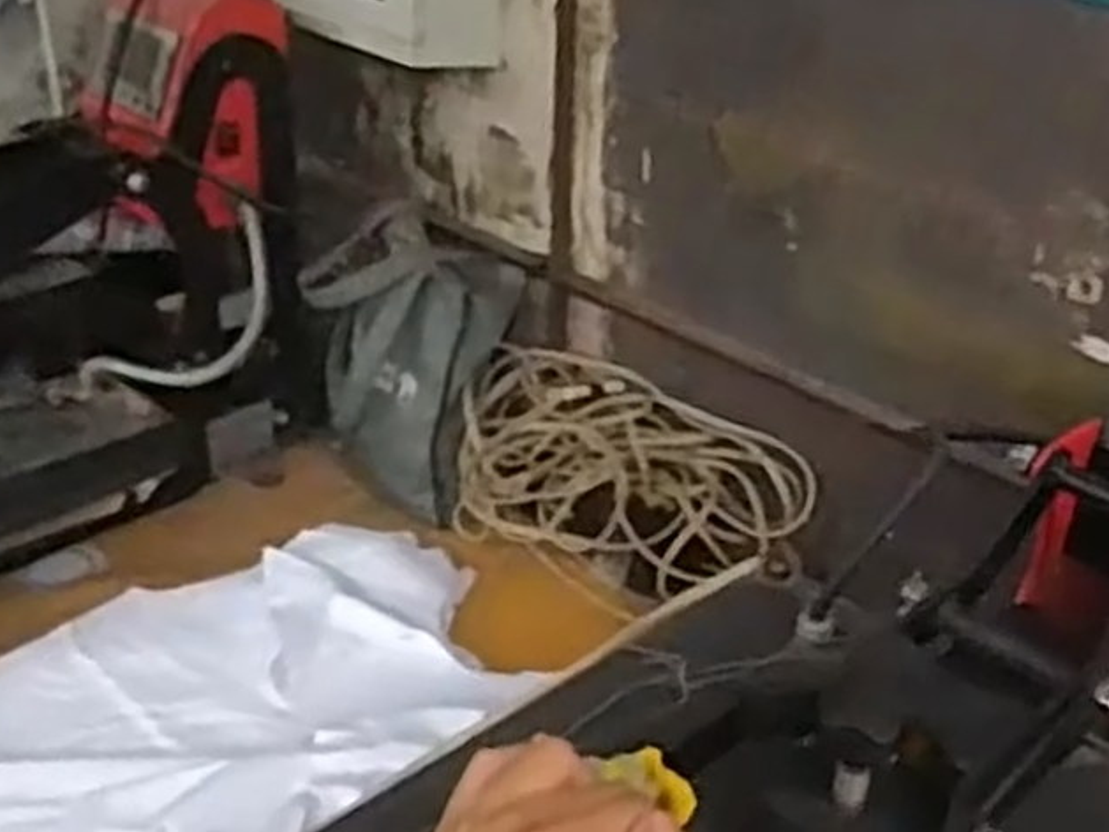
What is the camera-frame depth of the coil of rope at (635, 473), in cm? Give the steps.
Edge pixels: (464, 404), (805, 528)
Physical span parallel to the image plane ≈ 35.7 cm
Span in pixels = √((805 − 464)² + (528 − 404)²) = 363 px
Focal length ≈ 1360 px
Depth = focal length × physical span ÷ span in pixels = 1360 × 35.7 ÷ 363 = 133.8 cm
